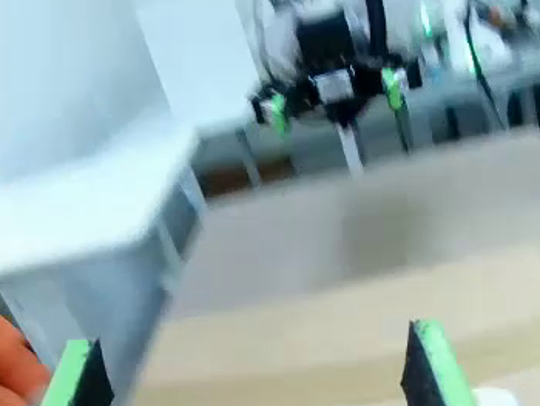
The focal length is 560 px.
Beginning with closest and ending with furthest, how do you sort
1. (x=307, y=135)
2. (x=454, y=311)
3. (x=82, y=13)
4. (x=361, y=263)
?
(x=454, y=311) → (x=361, y=263) → (x=82, y=13) → (x=307, y=135)

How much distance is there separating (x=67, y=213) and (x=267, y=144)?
215.6 centimetres

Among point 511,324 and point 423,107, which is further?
point 423,107

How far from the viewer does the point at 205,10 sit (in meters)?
1.988

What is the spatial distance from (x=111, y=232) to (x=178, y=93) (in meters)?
1.213

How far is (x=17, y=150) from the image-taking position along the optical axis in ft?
6.013

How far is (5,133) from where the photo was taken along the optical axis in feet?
5.848

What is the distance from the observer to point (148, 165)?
1297mm

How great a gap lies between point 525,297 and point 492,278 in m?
0.037

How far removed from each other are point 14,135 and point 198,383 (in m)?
1.700

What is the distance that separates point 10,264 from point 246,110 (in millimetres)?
993

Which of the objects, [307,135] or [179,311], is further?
[307,135]

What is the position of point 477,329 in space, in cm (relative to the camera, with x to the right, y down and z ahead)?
(14.8, 9.0, 37.2)

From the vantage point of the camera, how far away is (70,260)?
100.1 centimetres

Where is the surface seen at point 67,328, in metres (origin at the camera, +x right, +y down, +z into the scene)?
(-0.756, 0.480, 1.980)

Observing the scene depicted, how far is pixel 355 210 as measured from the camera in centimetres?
81.2

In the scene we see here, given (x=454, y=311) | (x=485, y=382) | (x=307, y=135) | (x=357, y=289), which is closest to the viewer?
(x=485, y=382)

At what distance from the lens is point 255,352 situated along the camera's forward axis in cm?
43.0

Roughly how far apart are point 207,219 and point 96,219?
281 millimetres

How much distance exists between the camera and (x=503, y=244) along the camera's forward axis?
2.045ft

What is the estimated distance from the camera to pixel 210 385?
408 mm

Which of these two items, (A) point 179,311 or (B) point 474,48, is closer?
(A) point 179,311

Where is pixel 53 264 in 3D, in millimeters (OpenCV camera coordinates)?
(-411, 121, 1008)
